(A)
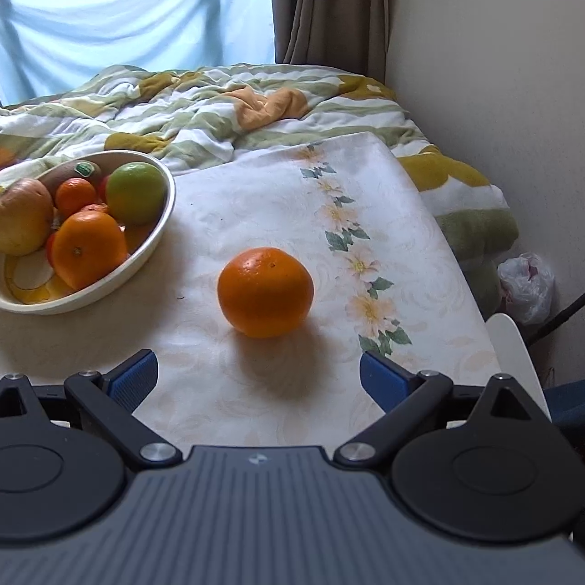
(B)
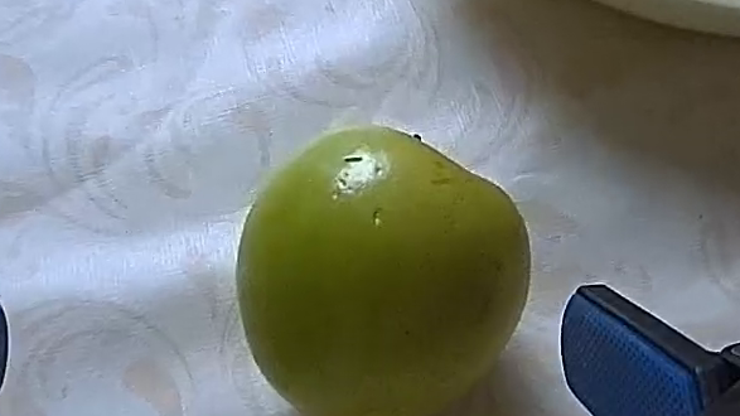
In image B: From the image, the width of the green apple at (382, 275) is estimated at 5 cm.
